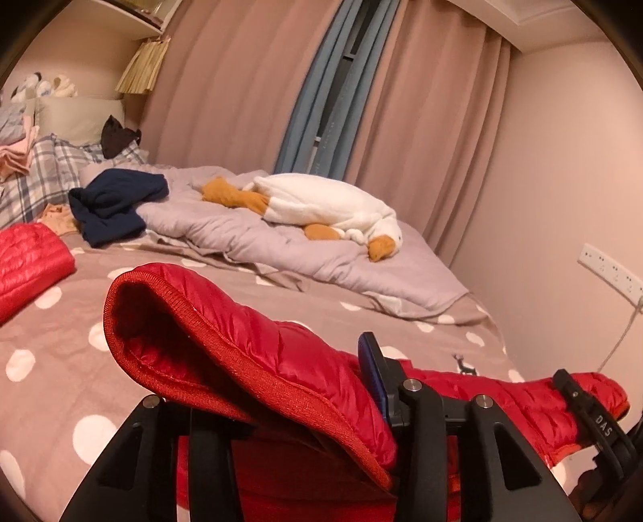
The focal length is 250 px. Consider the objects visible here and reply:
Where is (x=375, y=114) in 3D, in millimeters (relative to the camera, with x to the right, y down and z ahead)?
(300, -877, 1126)

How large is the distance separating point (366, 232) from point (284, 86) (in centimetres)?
97.8

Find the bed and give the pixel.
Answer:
[72,361]

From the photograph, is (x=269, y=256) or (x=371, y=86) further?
(x=371, y=86)

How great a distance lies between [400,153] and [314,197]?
0.783m

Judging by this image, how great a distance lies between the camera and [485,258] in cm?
118.5

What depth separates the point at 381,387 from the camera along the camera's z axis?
77mm

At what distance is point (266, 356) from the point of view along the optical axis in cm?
6.4

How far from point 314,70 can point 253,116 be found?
1.406ft

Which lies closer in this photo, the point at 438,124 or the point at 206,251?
the point at 206,251

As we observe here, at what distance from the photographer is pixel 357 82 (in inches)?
40.49

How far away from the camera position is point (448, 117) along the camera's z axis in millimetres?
1094

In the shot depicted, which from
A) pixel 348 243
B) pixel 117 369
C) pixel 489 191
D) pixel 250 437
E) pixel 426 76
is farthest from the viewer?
pixel 489 191

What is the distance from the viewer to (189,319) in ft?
0.188

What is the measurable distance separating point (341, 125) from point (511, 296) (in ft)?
4.040

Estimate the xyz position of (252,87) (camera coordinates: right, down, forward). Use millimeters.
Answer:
(-374, -1037, 1045)

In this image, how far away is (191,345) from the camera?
6.6 centimetres

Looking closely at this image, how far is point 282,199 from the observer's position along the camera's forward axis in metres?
0.730
